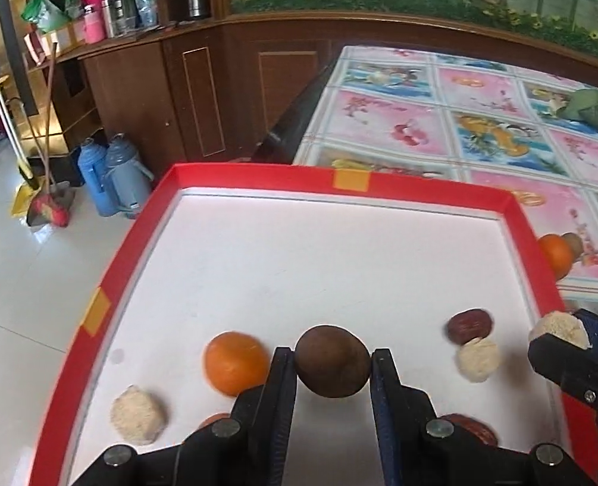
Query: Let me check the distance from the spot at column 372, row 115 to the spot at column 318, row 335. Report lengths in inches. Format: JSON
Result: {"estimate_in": 13.4}
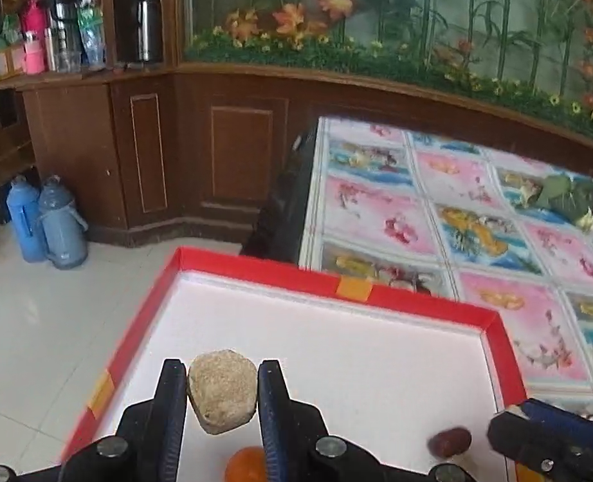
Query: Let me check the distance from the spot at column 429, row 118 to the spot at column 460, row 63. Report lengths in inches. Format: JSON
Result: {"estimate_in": 10.3}
